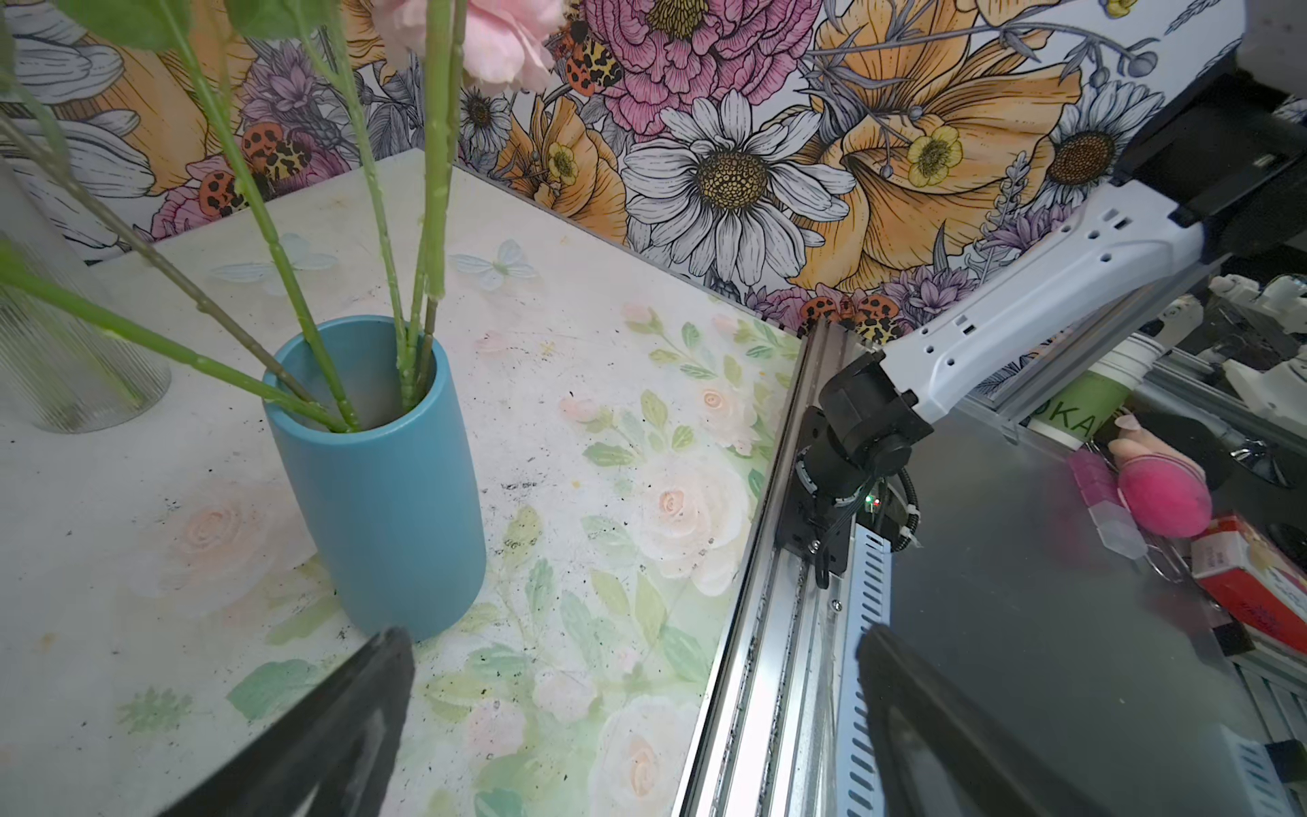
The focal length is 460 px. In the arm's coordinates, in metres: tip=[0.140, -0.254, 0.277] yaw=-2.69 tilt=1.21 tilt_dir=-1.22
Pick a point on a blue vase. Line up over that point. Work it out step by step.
Blue vase: at (383, 483)
Spot straight below the gripper: (535, 778)
Gap right in the picture ≈ -0.092 m
Gap up in the picture ≈ 0.081 m
Picture right, in the arm's axes = (cos(yaw), sin(yaw)) = (cos(-2.69), sin(-2.69)) = (-0.900, -0.436)
Picture up, in the arm's axes = (-sin(yaw), cos(yaw)) = (0.436, -0.900)
Move = gap right * picture right + gap up * picture up = -0.092 * (-0.900, -0.436) + 0.081 * (0.436, -0.900) = (0.118, -0.033) m
Goal = tip + move = (0.140, -0.254) + (0.118, -0.033) = (0.258, -0.287) m
Length of the move = sqrt(0.118^2 + (-0.033)^2) = 0.123 m
Lined up to begin with (within 0.02 m)? 0.123 >= 0.02, so no
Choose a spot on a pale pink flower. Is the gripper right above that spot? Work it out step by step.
Pale pink flower: at (510, 26)
Spot straight below the gripper: (535, 778)
Gap right in the picture ≈ -0.062 m
Gap up in the picture ≈ 0.184 m
Picture right, in the arm's axes = (cos(yaw), sin(yaw)) = (cos(-2.69), sin(-2.69)) = (-0.900, -0.436)
Picture up, in the arm's axes = (-sin(yaw), cos(yaw)) = (0.436, -0.900)
Move = gap right * picture right + gap up * picture up = -0.062 * (-0.900, -0.436) + 0.184 * (0.436, -0.900) = (0.136, -0.139) m
Goal = tip + move = (0.140, -0.254) + (0.136, -0.139) = (0.276, -0.393) m
Length of the move = sqrt(0.136^2 + (-0.139)^2) = 0.194 m
Lined up (within 0.02 m)? 0.194 >= 0.02, so no
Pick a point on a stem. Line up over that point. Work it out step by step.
Stem: at (324, 361)
Spot straight below the gripper: (535, 778)
Gap right in the picture ≈ -0.128 m
Gap up in the picture ≈ 0.123 m
Picture right, in the arm's axes = (cos(yaw), sin(yaw)) = (cos(-2.69), sin(-2.69)) = (-0.900, -0.436)
Picture up, in the arm's axes = (-sin(yaw), cos(yaw)) = (0.436, -0.900)
Move = gap right * picture right + gap up * picture up = -0.128 * (-0.900, -0.436) + 0.123 * (0.436, -0.900) = (0.169, -0.055) m
Goal = tip + move = (0.140, -0.254) + (0.169, -0.055) = (0.309, -0.309) m
Length of the move = sqrt(0.169^2 + (-0.055)^2) = 0.178 m
Lined up to begin with (within 0.02 m)? 0.178 >= 0.02, so no
